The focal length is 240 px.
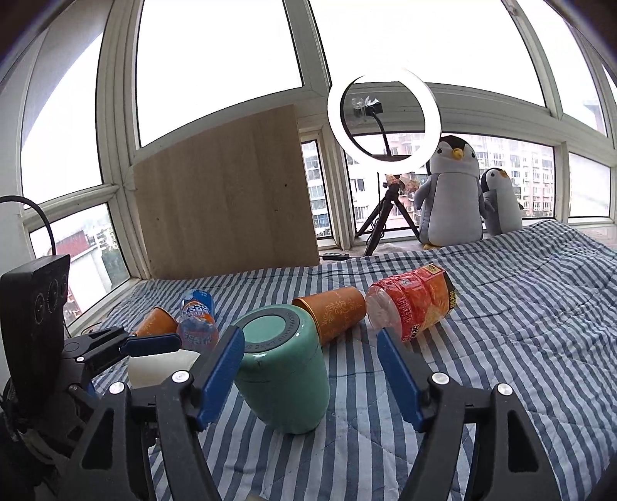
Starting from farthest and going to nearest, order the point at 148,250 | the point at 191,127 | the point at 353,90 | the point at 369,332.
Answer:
1. the point at 148,250
2. the point at 191,127
3. the point at 353,90
4. the point at 369,332

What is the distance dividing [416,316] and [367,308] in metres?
0.08

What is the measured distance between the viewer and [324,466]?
154 mm

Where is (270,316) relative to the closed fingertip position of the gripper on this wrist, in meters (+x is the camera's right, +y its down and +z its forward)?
(-0.032, 0.003, 0.054)

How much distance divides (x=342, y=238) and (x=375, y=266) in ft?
0.57

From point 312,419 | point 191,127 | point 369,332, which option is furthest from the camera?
point 191,127

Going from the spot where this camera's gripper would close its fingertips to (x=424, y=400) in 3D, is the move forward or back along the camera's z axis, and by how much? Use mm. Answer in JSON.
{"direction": "back", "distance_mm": 70}

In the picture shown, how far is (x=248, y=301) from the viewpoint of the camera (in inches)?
18.11

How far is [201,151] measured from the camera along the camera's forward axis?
543mm

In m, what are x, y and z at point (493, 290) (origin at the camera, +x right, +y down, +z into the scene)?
(0.320, 0.041, 0.324)

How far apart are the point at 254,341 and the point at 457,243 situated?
55.2 cm

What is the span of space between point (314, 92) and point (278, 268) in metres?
0.47

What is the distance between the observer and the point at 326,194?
0.64 meters

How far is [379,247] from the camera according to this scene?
23.42 inches

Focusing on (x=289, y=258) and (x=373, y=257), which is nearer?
(x=373, y=257)

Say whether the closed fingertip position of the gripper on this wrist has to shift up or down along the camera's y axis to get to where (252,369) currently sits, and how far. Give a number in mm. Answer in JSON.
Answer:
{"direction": "down", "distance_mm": 30}

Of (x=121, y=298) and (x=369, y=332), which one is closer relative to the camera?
(x=369, y=332)

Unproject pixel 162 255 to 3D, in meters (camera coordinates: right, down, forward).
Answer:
(-0.464, -0.037, 0.650)

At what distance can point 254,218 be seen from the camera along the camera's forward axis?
1.898ft

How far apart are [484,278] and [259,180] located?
0.55 m

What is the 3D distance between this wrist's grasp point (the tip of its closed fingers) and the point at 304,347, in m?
0.03

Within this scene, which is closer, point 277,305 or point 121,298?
point 277,305

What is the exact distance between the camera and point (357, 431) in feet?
0.60

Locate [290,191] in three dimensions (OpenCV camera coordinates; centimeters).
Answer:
(-4.7, -18.1, 54.9)

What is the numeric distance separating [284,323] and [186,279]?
604 millimetres

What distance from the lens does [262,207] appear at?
0.57 metres

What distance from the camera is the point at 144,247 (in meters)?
0.72
